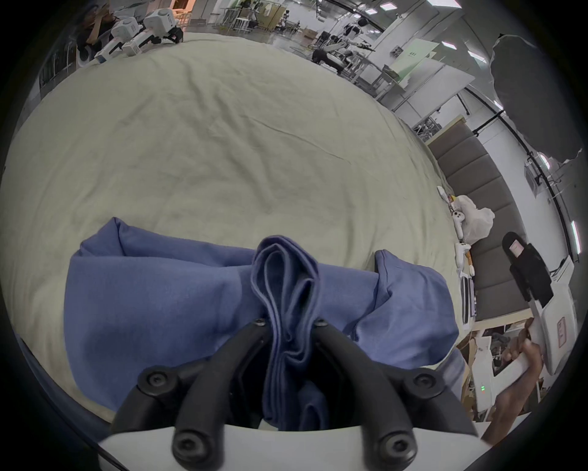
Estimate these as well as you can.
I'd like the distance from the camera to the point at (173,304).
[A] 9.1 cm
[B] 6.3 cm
[A]
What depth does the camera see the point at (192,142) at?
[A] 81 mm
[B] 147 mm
[B]
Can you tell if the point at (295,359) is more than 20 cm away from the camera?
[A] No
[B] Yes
[A]
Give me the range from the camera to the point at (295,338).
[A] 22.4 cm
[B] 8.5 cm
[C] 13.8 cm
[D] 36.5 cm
[B]
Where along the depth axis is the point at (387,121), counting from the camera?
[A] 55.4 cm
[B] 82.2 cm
[A]
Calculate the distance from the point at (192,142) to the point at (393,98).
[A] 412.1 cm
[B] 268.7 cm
[A]
